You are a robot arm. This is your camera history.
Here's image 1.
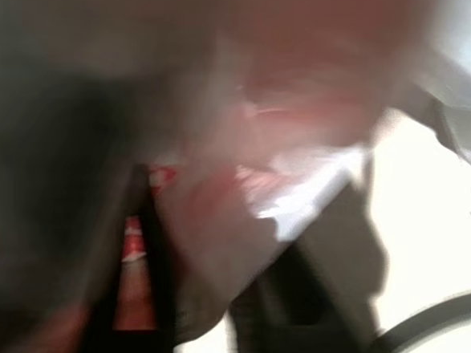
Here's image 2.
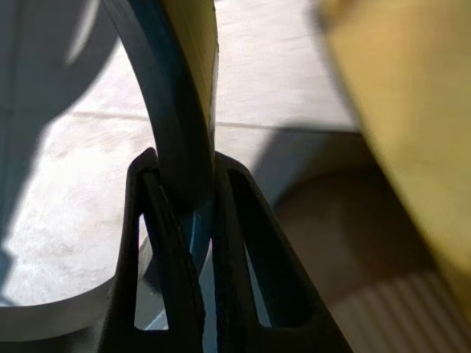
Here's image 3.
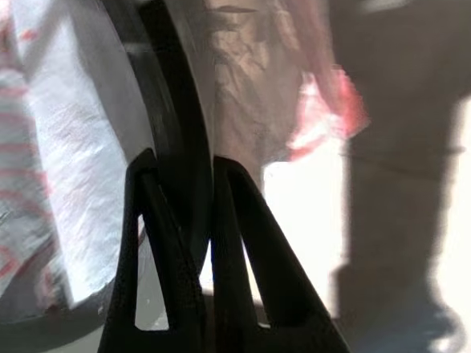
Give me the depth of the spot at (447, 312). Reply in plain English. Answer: 24.3 inches or so.
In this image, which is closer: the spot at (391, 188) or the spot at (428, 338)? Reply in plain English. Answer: The spot at (391, 188), I think.
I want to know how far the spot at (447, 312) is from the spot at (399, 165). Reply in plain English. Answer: Somewhere around 9.3 inches.
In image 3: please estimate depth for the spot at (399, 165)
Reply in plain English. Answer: Roughly 18.8 inches from the viewpoint.
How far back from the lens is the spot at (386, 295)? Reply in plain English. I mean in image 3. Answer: The camera is 23.9 inches from the spot at (386, 295).
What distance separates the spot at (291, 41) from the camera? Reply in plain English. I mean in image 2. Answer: Depth: 13.7 inches.
